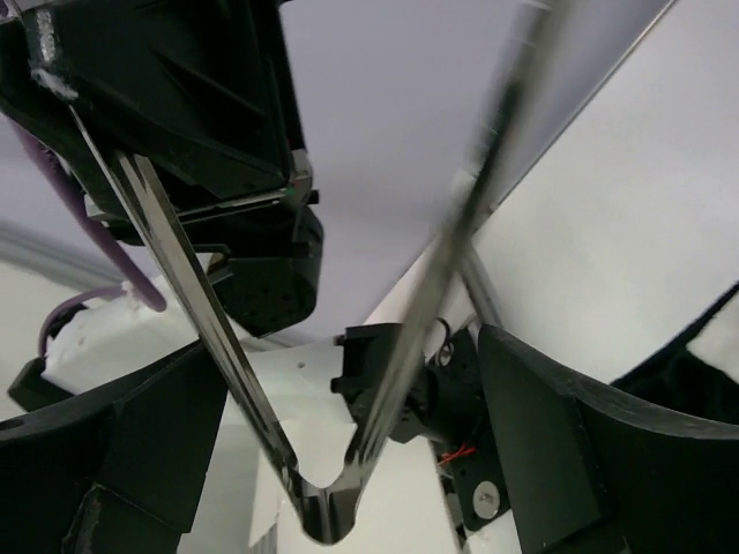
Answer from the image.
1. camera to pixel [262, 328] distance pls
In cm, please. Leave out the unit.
31.0
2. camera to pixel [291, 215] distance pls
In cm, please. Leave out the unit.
27.9
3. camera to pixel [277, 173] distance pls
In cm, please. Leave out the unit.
14.9
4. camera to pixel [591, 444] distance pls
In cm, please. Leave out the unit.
7.5
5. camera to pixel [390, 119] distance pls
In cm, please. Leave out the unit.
55.6
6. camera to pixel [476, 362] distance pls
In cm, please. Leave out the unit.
47.1
